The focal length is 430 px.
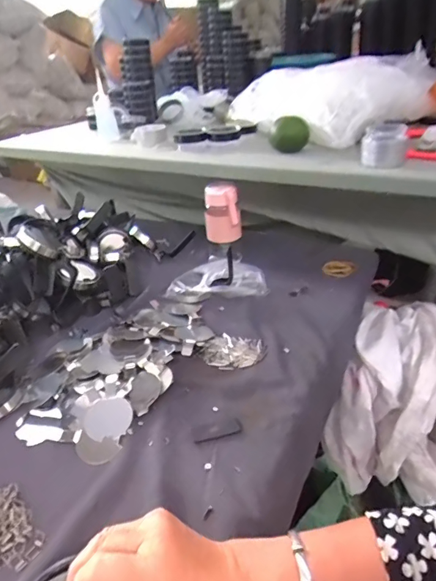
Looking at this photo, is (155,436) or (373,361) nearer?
(155,436)

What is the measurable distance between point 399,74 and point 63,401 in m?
0.797

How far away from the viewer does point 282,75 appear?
35.20 inches

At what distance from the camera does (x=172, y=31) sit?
5.003 ft

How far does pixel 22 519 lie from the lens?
0.414 metres

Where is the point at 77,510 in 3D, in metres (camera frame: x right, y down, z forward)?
(-0.136, 0.214, 0.421)

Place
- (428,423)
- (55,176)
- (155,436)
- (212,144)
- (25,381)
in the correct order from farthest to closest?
(55,176) > (212,144) > (428,423) > (25,381) > (155,436)

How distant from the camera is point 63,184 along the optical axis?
4.024 ft

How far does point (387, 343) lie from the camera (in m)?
0.746

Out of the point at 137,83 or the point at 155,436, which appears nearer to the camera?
the point at 155,436

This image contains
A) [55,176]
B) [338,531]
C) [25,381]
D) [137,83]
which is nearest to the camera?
[338,531]

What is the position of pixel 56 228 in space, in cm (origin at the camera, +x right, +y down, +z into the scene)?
(-30.7, -11.7, 82.1)

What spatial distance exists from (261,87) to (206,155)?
206mm

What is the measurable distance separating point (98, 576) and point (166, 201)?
937 mm

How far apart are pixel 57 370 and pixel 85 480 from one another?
17.8 centimetres

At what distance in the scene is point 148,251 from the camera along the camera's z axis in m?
0.857

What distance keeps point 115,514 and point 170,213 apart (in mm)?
851

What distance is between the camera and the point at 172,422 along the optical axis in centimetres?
50.2

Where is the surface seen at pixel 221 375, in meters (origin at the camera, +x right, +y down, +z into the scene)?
(0.005, 0.111, 0.564)

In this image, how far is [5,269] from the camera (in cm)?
62.5

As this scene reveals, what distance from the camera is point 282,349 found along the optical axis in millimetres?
601

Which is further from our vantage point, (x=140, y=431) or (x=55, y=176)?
(x=55, y=176)

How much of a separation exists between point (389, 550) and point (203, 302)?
453 millimetres
